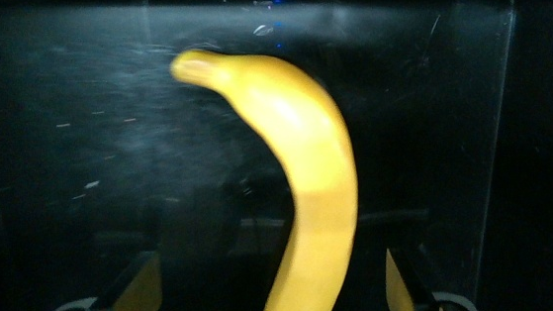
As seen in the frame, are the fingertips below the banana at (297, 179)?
Yes.
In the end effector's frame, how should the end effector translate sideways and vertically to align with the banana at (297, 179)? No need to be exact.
9 millimetres right, 28 millimetres up.
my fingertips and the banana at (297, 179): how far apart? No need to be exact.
39 millimetres.
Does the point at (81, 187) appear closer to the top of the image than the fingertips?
Yes.
